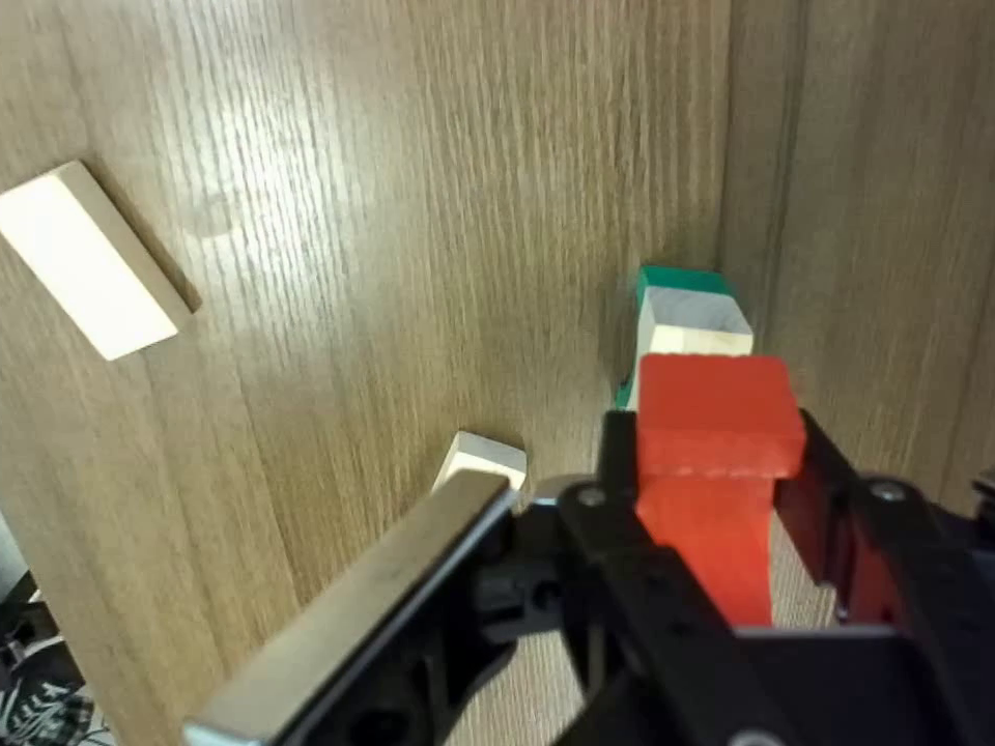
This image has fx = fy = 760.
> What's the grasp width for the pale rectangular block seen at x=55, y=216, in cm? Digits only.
3.2
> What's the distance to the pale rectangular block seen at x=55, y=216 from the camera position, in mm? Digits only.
232
